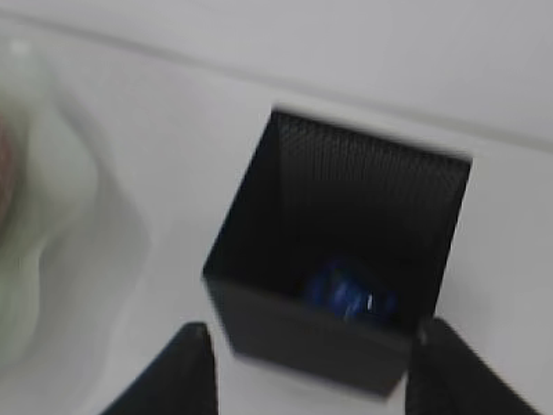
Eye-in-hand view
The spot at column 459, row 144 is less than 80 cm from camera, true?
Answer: Yes
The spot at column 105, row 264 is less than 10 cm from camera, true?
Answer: No
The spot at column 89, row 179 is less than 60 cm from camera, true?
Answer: Yes
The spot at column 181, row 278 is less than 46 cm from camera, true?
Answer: Yes
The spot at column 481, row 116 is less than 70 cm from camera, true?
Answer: Yes
